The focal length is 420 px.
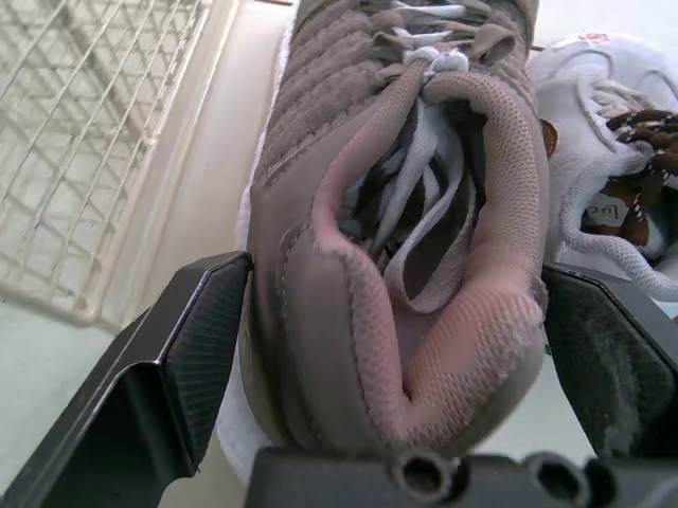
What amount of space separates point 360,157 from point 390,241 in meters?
0.019

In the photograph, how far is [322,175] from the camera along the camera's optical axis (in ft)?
0.277

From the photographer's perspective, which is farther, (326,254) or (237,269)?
(237,269)

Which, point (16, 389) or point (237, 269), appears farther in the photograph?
point (16, 389)

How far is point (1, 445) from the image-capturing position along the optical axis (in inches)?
5.27

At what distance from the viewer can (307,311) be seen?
0.222ft

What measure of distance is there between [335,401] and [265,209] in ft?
0.158

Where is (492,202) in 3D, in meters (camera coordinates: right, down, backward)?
(0.029, -0.009, -0.079)

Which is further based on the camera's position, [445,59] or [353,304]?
[445,59]

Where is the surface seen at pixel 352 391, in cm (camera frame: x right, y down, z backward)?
(0.2, 2.1, -6.2)

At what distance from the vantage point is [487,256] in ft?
0.244

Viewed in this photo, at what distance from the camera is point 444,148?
0.290ft

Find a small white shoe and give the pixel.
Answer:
(609, 160)

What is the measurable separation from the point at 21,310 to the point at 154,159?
0.249ft

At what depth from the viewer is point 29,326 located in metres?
0.148

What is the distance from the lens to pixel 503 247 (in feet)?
0.244

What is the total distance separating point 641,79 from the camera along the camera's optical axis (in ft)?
0.536

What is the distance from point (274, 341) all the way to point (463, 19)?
0.095m
